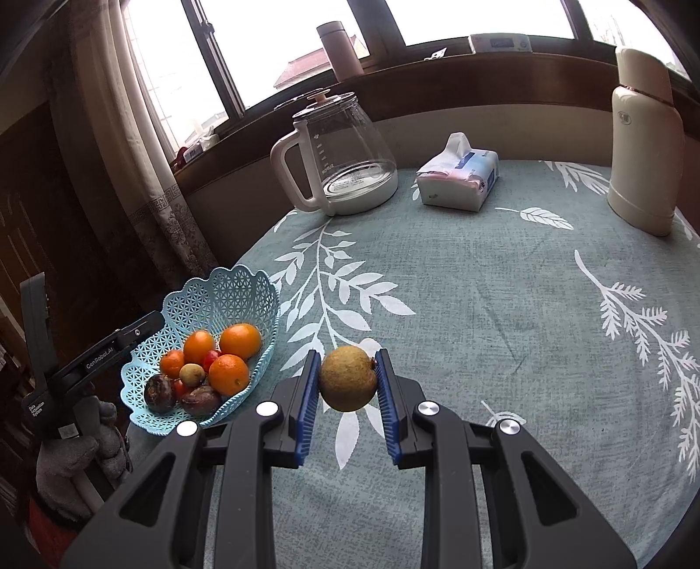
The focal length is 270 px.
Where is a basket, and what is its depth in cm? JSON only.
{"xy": [210, 302], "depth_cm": 32.0}
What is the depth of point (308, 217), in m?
0.48
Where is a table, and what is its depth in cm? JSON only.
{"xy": [502, 306], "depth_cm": 20.8}
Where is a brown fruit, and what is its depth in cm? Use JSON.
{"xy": [348, 378], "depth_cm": 10.4}
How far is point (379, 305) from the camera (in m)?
0.26
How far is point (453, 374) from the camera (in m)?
0.19
